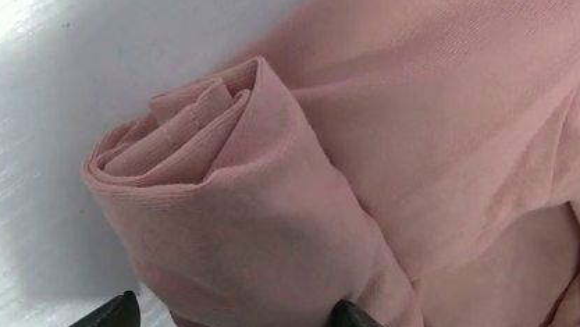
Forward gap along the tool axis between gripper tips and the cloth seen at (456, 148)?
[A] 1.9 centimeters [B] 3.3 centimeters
B
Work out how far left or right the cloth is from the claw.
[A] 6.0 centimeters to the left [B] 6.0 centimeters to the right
B
